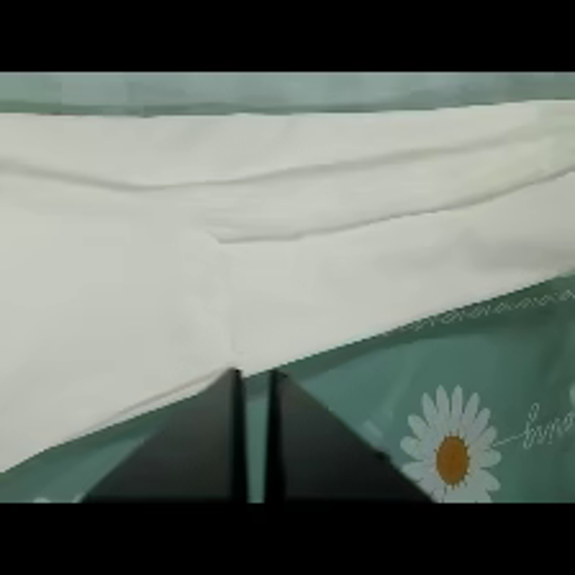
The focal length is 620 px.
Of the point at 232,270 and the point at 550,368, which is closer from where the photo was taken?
the point at 232,270

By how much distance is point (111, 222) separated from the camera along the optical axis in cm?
35.6

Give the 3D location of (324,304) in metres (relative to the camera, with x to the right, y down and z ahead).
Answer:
(0.040, 0.005, 0.433)

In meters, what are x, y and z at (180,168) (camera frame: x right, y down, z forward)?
(-0.054, -0.081, 0.385)

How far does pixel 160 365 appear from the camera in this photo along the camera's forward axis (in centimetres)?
36.2

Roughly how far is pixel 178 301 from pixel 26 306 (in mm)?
88

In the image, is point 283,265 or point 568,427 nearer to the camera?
point 283,265

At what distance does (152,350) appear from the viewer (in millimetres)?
361

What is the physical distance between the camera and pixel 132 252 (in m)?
0.361

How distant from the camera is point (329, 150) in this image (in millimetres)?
453

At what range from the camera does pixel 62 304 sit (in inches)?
13.21

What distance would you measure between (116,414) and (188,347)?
0.192 ft

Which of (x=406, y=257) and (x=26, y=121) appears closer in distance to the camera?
(x=26, y=121)

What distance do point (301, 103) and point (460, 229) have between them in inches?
6.91

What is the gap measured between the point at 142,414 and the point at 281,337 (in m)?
0.107

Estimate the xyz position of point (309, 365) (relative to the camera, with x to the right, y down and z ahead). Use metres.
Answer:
(0.028, 0.047, 0.420)

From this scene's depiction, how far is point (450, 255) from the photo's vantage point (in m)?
0.508

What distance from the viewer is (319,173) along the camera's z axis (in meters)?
0.446

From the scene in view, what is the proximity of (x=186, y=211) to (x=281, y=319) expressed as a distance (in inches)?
3.74

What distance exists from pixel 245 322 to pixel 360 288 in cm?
10.1

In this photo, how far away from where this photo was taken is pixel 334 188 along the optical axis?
45.2cm
